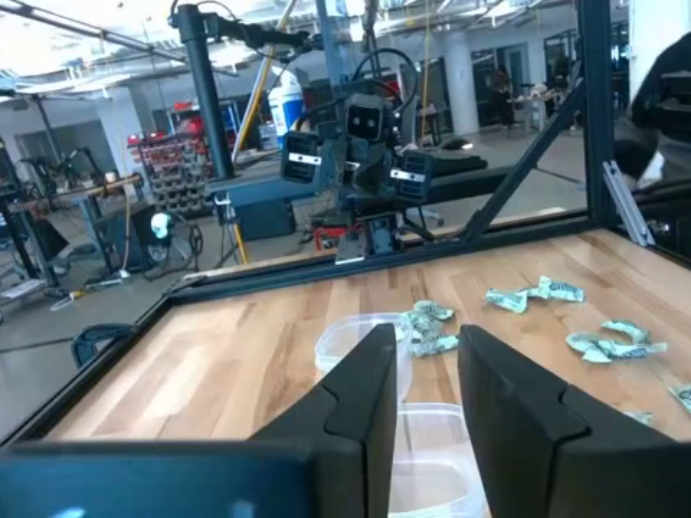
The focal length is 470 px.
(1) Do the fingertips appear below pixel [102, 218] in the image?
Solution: Yep.
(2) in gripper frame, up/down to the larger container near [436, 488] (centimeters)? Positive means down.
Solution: 15.1
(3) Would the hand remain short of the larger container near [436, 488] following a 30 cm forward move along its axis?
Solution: Nope.
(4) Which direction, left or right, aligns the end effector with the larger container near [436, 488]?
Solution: right
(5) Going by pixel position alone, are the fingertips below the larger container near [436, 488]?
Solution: Nope.
